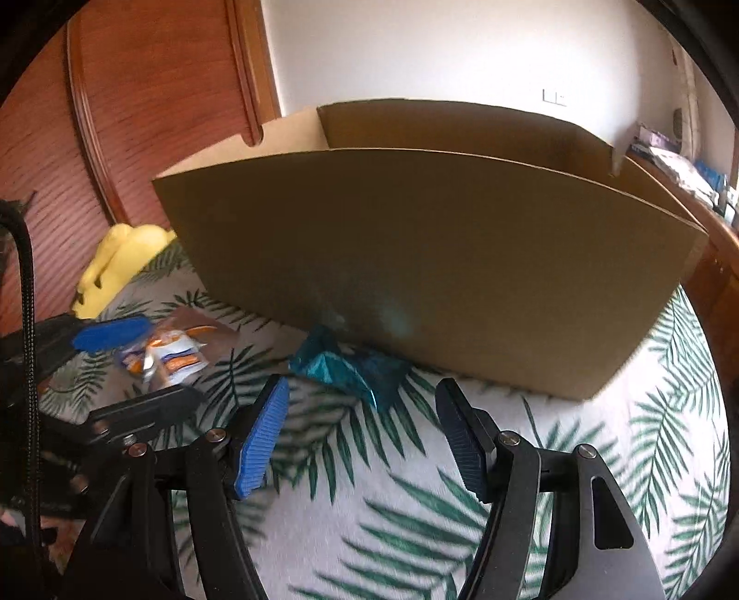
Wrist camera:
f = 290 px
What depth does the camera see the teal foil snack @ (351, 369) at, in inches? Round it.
6 inches.

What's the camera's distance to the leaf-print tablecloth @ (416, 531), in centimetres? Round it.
10 centimetres.

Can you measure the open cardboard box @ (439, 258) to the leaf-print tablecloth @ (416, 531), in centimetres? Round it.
12 centimetres.

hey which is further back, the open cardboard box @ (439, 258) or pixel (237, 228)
Pixel (237, 228).

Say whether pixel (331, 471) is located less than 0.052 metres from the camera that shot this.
No.

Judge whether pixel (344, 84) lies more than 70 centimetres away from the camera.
Yes.

